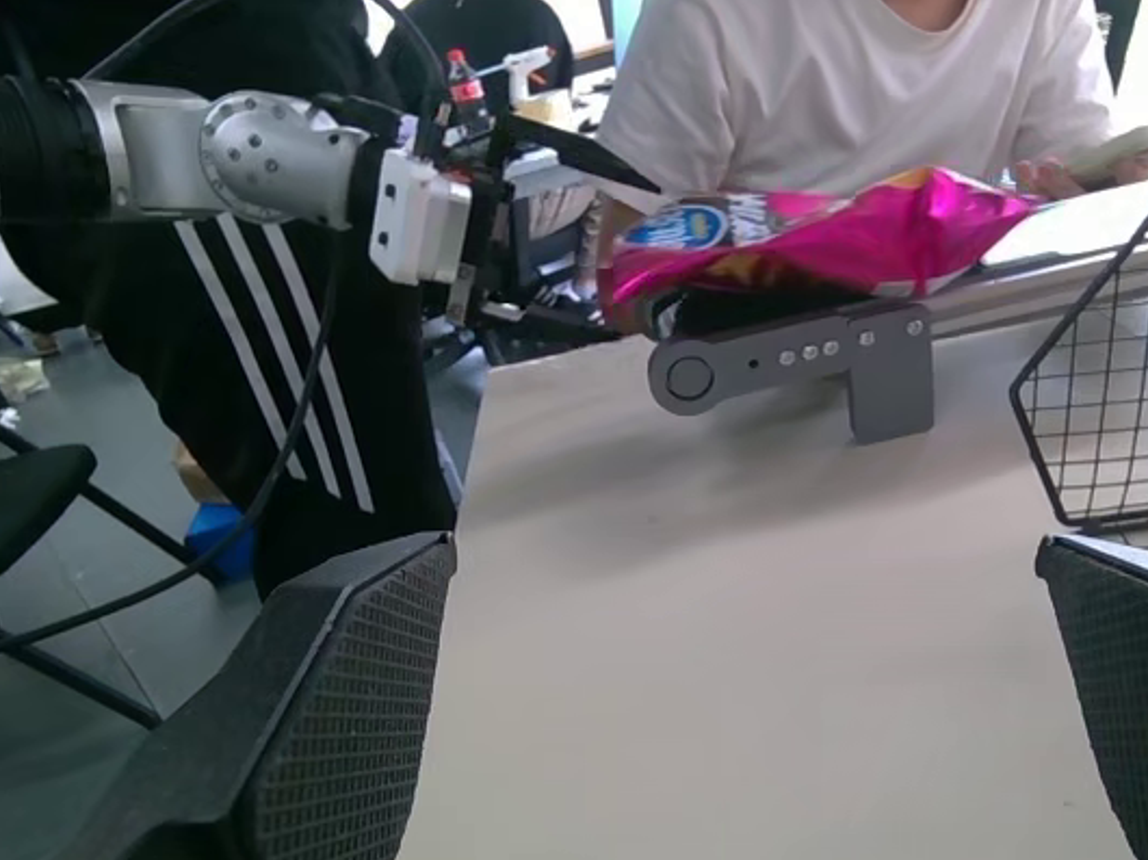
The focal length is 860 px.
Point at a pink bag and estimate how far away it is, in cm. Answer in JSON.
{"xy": [902, 239], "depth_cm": 38.3}
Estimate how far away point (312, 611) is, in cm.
7.2
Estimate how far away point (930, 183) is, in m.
0.375
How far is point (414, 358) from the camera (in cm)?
72.5
